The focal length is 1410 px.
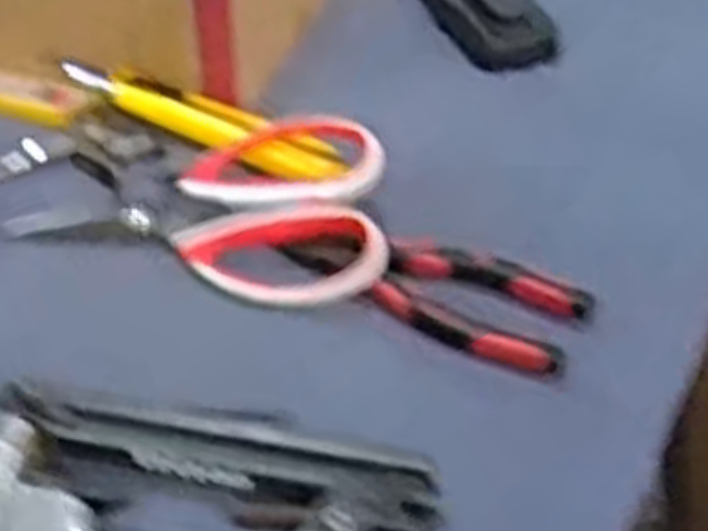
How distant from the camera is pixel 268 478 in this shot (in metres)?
0.560

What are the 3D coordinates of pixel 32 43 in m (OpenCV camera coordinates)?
(-0.176, -0.122, 0.755)

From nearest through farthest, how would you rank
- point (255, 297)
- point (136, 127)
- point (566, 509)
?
1. point (566, 509)
2. point (255, 297)
3. point (136, 127)

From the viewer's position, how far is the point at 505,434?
0.600 metres

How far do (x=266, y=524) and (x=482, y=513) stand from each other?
97 millimetres

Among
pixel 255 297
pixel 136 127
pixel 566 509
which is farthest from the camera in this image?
pixel 136 127

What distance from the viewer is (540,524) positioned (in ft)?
1.889

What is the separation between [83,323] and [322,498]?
0.518 feet

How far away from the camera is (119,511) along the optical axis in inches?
21.66

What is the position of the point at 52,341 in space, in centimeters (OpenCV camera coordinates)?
(-13.8, 3.5, 63.7)

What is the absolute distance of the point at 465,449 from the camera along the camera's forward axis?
59.4 cm

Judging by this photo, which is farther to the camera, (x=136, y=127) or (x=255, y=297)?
(x=136, y=127)

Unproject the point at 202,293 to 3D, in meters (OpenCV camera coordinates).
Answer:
(-0.071, 0.013, 0.652)

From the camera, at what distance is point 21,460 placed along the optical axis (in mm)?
541

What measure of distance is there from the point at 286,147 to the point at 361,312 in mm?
113

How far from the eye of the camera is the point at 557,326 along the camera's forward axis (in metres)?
0.638

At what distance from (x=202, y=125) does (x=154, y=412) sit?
19.8 centimetres

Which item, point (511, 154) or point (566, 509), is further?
point (511, 154)

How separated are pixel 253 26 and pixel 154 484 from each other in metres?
0.341

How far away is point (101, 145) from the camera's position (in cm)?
72.6

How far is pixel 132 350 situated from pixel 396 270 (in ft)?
0.415

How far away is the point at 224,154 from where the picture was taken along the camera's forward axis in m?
0.718
